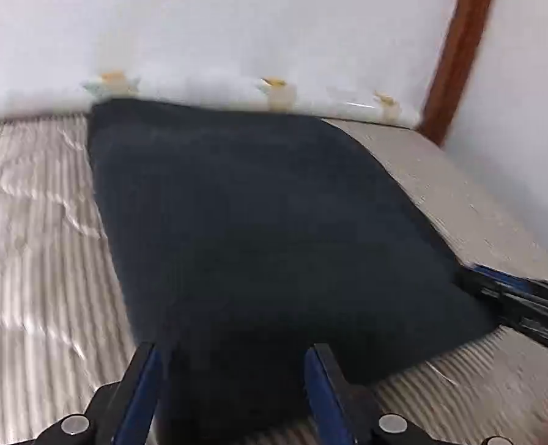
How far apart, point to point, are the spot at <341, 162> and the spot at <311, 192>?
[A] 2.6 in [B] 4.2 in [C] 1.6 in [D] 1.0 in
A
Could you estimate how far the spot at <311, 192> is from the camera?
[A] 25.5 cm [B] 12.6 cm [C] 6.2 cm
A
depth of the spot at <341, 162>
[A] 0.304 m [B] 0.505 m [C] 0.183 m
A
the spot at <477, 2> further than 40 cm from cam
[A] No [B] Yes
B
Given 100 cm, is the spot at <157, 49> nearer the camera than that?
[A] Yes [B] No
A
